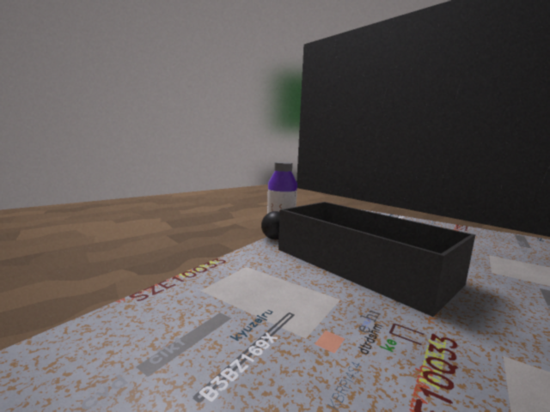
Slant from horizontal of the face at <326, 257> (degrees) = 90°
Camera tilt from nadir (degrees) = 77°
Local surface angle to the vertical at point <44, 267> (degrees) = 90°
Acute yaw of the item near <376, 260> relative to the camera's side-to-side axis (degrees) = 48°
